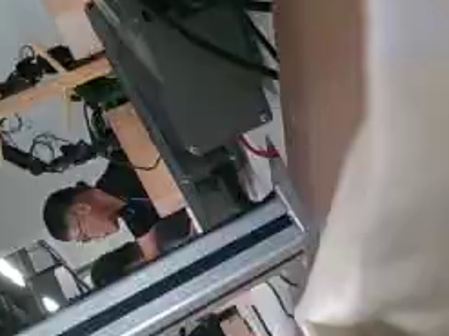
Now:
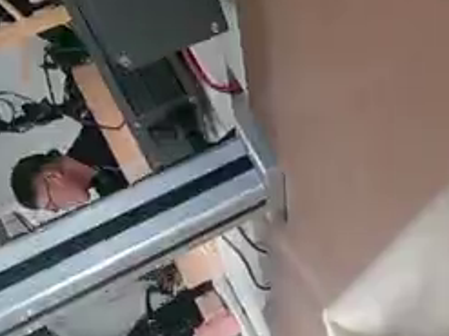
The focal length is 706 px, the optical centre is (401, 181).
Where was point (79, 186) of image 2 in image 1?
[107, 215]
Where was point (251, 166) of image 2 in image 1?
[290, 223]
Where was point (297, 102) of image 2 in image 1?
[331, 184]
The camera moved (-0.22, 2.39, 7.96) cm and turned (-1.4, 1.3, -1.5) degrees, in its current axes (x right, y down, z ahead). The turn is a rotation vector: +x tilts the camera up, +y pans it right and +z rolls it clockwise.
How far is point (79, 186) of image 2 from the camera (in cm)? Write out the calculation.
In image 1: (107, 215)
Lens distortion: small
Without the rotation = (107, 215) rotated by (1.4, -1.3, 1.5) degrees = (88, 190)
Shift in x = 88 - 79 = 9 px, too small to triangulate
Depth by eye ≈ 260.2 cm
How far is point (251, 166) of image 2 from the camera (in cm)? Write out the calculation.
In image 1: (290, 223)
Lens distortion: small
Without the rotation = (290, 223) rotated by (1.4, -1.3, 1.5) degrees = (273, 203)
Shift in y = 203 - 166 = 37 px
Pixels from centre = 203 - 181 = 22 px
Depth = (focal length × move down - pixels from centre × move ahead) / shift = (706 × 2.39 - 22 × 7.96) / 37 = (1687.34 - 175.12) / 37 = 1512.22 / 37 = 40.9 cm
